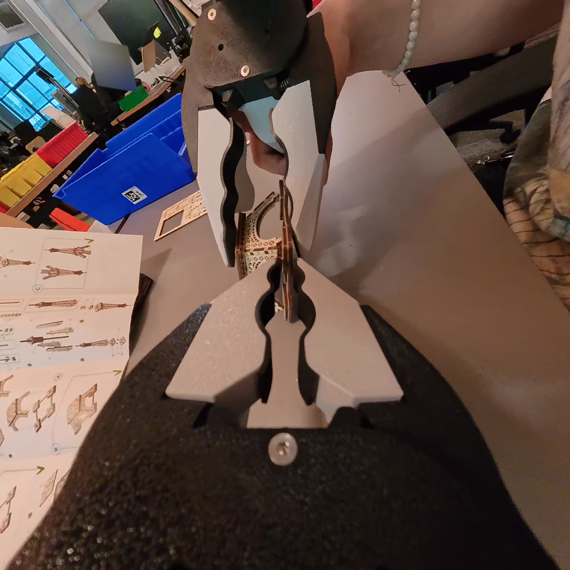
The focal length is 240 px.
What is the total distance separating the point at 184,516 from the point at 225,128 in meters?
0.179

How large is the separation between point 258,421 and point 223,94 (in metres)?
0.220

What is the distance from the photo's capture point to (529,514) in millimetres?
101

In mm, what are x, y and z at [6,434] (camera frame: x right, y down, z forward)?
(-273, 146, 234)

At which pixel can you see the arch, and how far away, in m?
[256,243], 0.163 m

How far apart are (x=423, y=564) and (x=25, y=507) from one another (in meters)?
0.330

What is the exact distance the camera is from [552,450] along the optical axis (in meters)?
0.108

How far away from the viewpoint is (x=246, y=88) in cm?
14.9

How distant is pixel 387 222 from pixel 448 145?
110 millimetres

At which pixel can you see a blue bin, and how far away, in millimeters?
[129,175], 465 millimeters

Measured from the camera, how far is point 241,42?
0.140m

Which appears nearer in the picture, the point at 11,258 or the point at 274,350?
the point at 274,350

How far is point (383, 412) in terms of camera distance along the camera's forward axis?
0.199 feet

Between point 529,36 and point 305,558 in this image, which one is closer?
point 305,558

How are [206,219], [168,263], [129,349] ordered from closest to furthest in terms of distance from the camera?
1. [129,349]
2. [168,263]
3. [206,219]

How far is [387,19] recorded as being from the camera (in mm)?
185

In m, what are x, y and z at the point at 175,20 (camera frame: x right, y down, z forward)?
(-0.758, -1.824, 1.652)

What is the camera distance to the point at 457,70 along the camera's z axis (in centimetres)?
76.3

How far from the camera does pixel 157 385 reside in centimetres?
6.6
